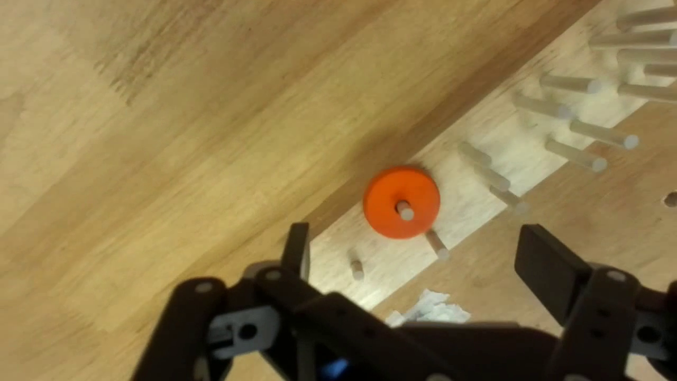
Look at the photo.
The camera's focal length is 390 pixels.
### camera to the pale wooden platform near (385, 264) distance pls
21.4 centimetres

### Distance from the pale wooden platform near (385, 264) to pixel (89, 144)?
16.3 centimetres

### 10 centimetres: is pixel (89, 144) farther than that from the camera? Write 1 for yes and 0 for no.
1

### For this image, determine the depth of pixel (399, 159).
19.8 centimetres

### i need the depth for pixel (83, 332)
22.6 centimetres

